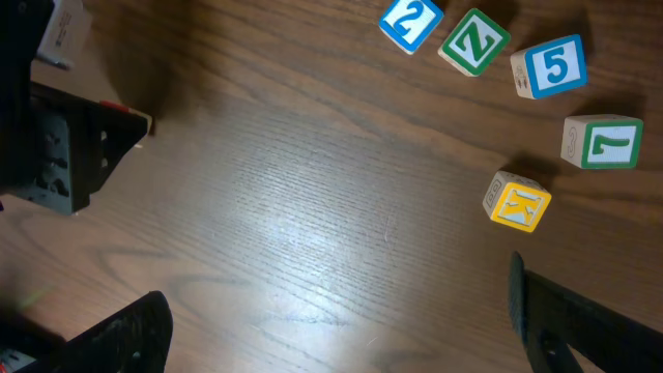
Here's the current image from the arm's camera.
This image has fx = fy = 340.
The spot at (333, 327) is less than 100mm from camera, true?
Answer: No.
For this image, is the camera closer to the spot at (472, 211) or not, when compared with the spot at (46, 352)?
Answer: Yes.
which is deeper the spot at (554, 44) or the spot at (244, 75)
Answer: I think the spot at (244, 75).
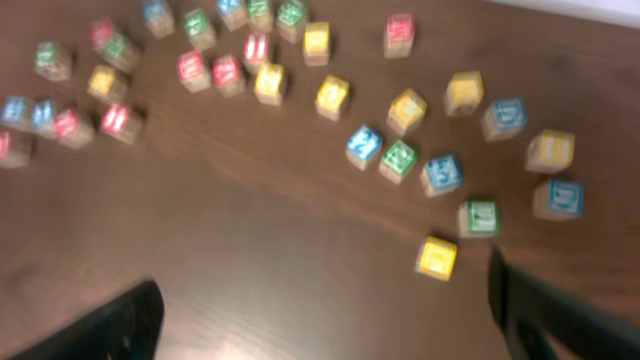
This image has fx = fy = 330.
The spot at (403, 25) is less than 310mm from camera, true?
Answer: No.
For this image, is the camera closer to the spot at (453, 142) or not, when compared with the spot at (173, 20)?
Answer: Yes.
